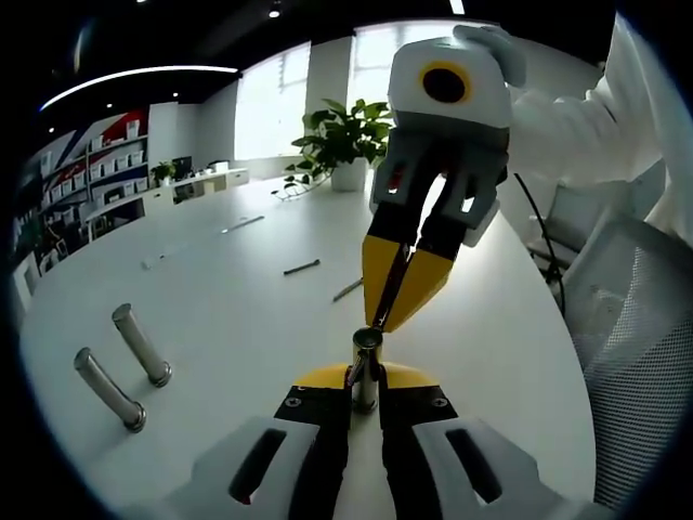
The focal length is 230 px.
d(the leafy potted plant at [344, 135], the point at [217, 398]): 0.792 meters
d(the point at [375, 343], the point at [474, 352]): 0.115 meters
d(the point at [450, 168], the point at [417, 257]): 0.063 meters
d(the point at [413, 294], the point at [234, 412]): 0.133 meters
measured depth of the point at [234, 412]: 0.107 meters
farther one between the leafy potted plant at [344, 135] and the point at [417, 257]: the leafy potted plant at [344, 135]
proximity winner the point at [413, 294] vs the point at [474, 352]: the point at [413, 294]
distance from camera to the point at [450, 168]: 0.125 meters
